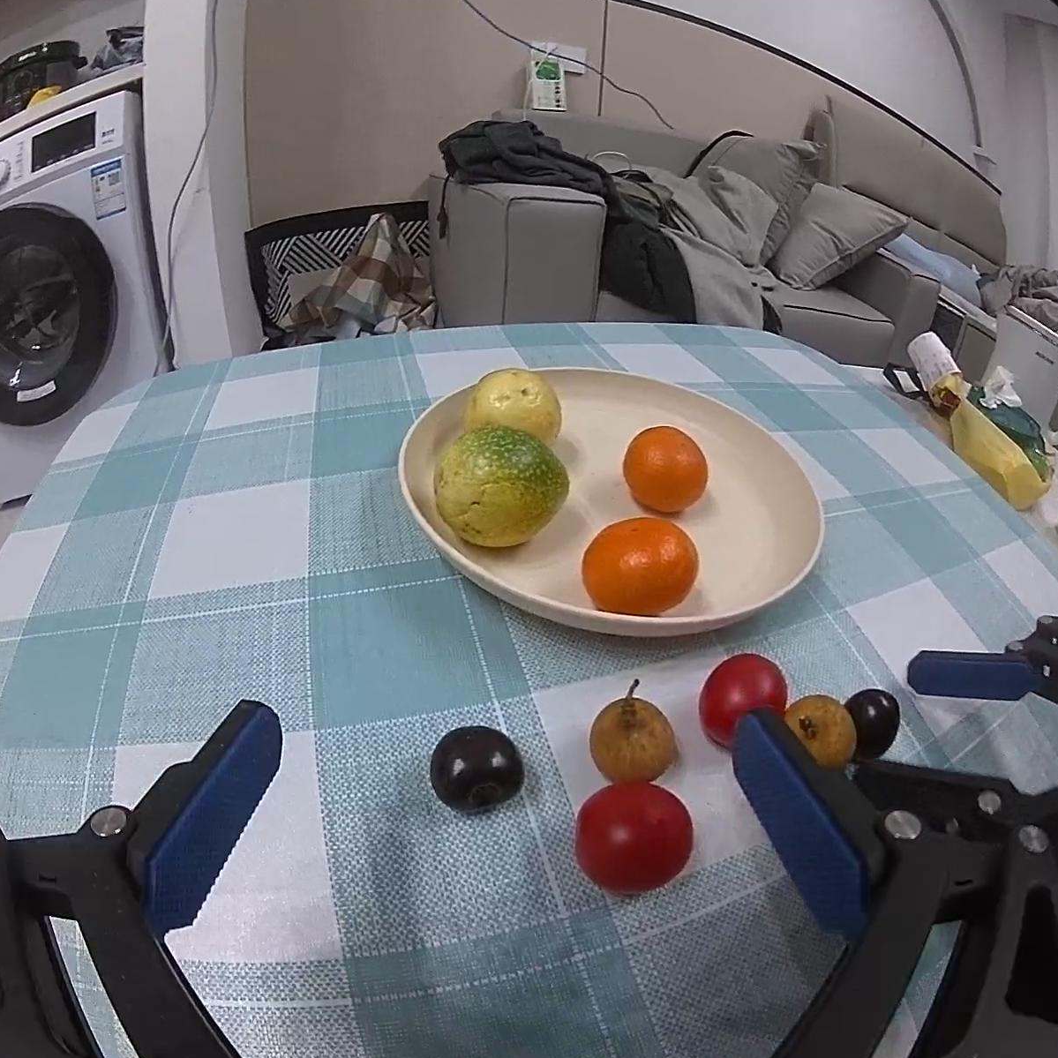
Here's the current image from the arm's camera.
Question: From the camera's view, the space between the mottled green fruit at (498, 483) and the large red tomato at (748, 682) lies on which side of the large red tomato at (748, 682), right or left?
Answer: left

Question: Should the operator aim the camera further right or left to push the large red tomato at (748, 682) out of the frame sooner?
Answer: left

